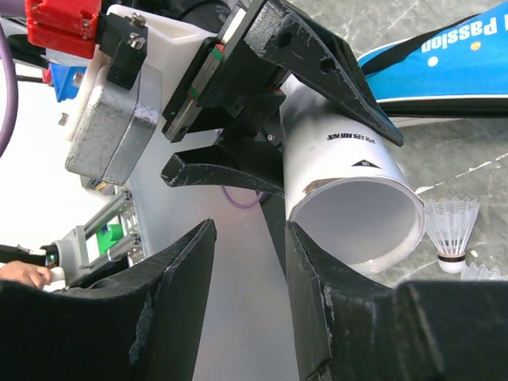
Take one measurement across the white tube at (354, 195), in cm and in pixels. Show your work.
Physical size ≈ 10.3 cm
Edge pixels: (284, 136), (414, 246)
Size in pixels = √((414 − 284)² + (246 − 136)²) = 170 px
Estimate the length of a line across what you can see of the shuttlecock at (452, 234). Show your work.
Physical size ≈ 8.3 cm
Edge pixels: (452, 198), (452, 273)
Size in pixels = 273 − 198 = 75 px
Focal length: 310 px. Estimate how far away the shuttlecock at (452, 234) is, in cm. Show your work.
Depth = focal length × physical size ÷ size in pixels = 310 × 8.3 ÷ 75 = 34.3 cm
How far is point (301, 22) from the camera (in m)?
0.133
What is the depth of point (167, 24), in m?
0.131
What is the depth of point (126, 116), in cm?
10.8
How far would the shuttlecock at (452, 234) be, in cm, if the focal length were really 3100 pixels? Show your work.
Depth = focal length × physical size ÷ size in pixels = 3100 × 8.3 ÷ 75 = 343.1 cm
